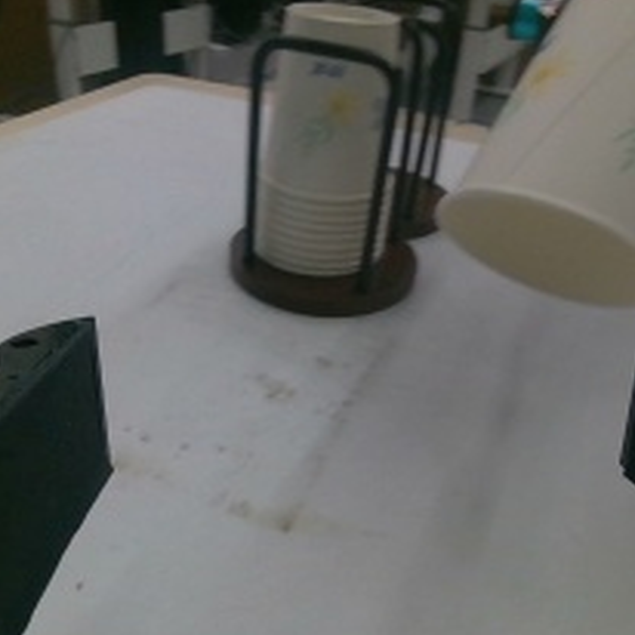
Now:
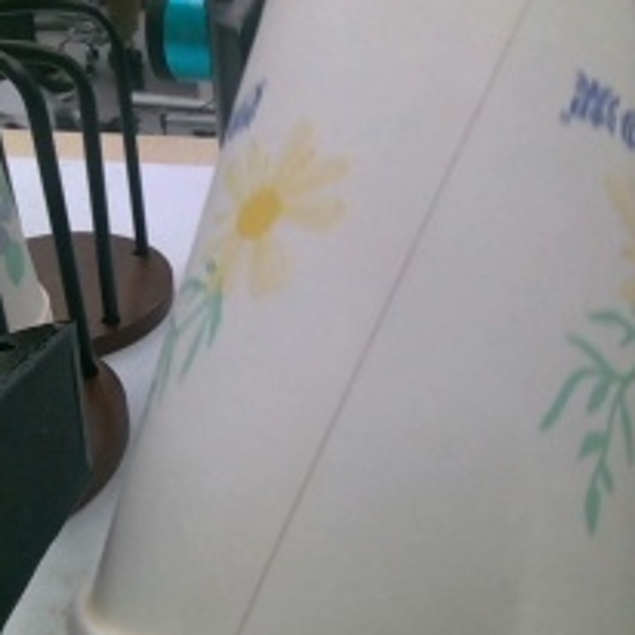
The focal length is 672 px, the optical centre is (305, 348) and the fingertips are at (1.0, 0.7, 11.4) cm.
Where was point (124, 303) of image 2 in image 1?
[418, 210]
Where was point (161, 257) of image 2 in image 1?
[440, 189]
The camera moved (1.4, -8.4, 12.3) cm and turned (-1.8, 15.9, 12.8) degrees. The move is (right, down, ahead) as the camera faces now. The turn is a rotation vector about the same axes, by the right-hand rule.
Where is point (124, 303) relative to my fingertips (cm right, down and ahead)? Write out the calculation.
In image 1: (418, 210)
Lens distortion: small
Without the rotation = (418, 210) rotated by (1.8, -15.9, -12.8) degrees = (196, 187)
Disparity in y = 187 - 303 = -116 px
Pixels from centre = 187 - 348 = -161 px
Depth = (focal length * move down - pixels from centre * move ahead) / disparity = (672 * (-8.4) - (-161) * 12.3) / (-116) = (-5644.8 - (-1980.3)) / (-116) = -3664.5 / (-116) = 31.6 cm
Right of the camera = (x - centre x) * depth / focal length = (124 - 305) * 31.6 / 672 = -8.5 cm
Down from the camera = (y - centre y) * depth / focal length = (303 - 348) * 31.6 / 672 = -2.1 cm
From the fingertips = (right, down, depth) - fingertips = (-8.5, -2.1, 31.6) - (1.0, 0.7, 11.4) = (-9.5, -2.8, 20.2) cm
Between the fingers? no
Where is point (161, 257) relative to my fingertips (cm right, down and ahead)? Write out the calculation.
In image 1: (440, 189)
Lens distortion: small
Without the rotation = (440, 189) rotated by (1.8, -15.9, -12.8) degrees = (213, 163)
Disparity in y = 163 - 257 = -94 px
Pixels from centre = 163 - 348 = -185 px
Depth = (focal length * move down - pixels from centre * move ahead) / disparity = (672 * (-8.4) - (-185) * 12.3) / (-94) = (-5644.8 - (-2275.5)) / (-94) = -3369.3 / (-94) = 35.8 cm
Right of the camera = (x - centre x) * depth / focal length = (161 - 305) * 35.8 / 672 = -7.7 cm
Down from the camera = (y - centre y) * depth / focal length = (257 - 348) * 35.8 / 672 = -4.8 cm
From the fingertips = (right, down, depth) - fingertips = (-7.7, -4.8, 35.8) - (1.0, 0.7, 11.4) = (-8.7, -5.5, 24.4) cm
Between the fingers? no
